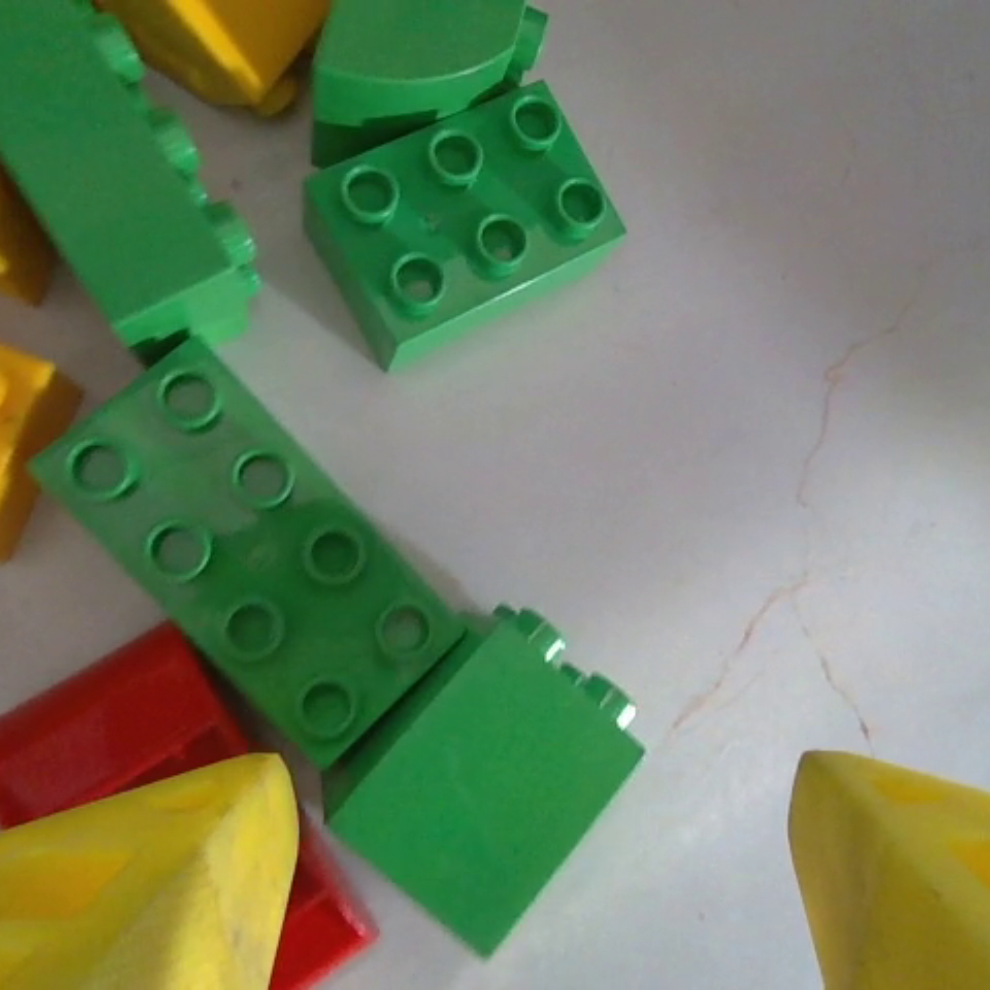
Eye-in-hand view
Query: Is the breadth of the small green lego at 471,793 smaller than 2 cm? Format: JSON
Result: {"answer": false}
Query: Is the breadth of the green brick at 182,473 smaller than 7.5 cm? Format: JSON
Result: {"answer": true}
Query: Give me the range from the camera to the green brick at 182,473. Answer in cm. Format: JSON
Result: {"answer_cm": 12.0}
